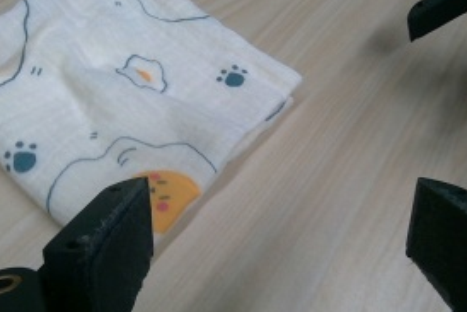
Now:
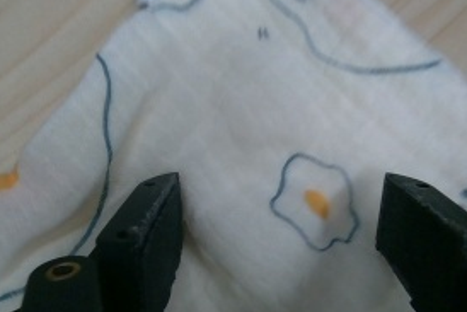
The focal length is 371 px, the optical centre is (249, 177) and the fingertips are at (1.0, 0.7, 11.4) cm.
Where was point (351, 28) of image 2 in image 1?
[165, 2]
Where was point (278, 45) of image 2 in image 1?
[127, 9]
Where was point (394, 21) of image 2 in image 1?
out of view
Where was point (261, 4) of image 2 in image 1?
out of view
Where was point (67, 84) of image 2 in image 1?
[4, 6]
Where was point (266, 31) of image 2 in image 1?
[120, 3]
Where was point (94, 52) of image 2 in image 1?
out of view
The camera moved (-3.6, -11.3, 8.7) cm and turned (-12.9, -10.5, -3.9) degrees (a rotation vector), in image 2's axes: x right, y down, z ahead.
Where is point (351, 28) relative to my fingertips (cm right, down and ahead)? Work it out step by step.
In image 1: (165, 2)
Lens distortion: small
With the camera's turn undone = (165, 2) rotated by (12.9, 10.5, 3.9) degrees = (244, -112)
Parallax in y = -112 − 28 = -140 px
Pixels from centre = -112 − 177 = -289 px
Depth = (focal length × move down − pixels from centre × move ahead) ÷ parallax = (371 × (-11.3) − (-289) × 8.7) ÷ (-140) = (-4192.3 − (-2514.3)) ÷ (-140) = -1678 ÷ (-140) = 12.0 cm
Right of the camera = (x − centre x) × depth ÷ focal length = (351 − 249) × 12.0 ÷ 371 = 3.3 cm
Down from the camera = (y − centre y) × depth ÷ focal length = (28 − 177) × 12.0 ÷ 371 = -4.8 cm
From the fingertips = (right, down, depth) − fingertips = (3.3, -4.8, 12.0) − (1.0, 0.7, 11.4) = (2.3, -5.5, 0.6) cm
Between the fingers? no
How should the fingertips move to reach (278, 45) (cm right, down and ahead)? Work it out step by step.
In image 1: (127, 9)
Lens distortion: small
With the camera's turn undone = (127, 9) rotated by (12.9, 10.5, 3.9) degrees = (203, -102)
Parallax in y = -102 − 45 = -147 px
Pixels from centre = -102 − 177 = -279 px
Depth = (focal length × move down − pixels from centre × move ahead) ÷ parallax = (371 × (-11.3) − (-279) × 8.7) ÷ (-147) = (-4192.3 − (-2427.3)) ÷ (-147) = -1765 ÷ (-147) = 12.0 cm
Right of the camera = (x − centre x) × depth ÷ focal length = (278 − 249) × 12.0 ÷ 371 = 0.9 cm
Down from the camera = (y − centre y) × depth ÷ focal length = (45 − 177) × 12.0 ÷ 371 = -4.3 cm
From the fingertips = (right, down, depth) − fingertips = (0.9, -4.3, 12.0) − (1.0, 0.7, 11.4) = (-0.1, -5.0, 0.6) cm
Between the fingers? no
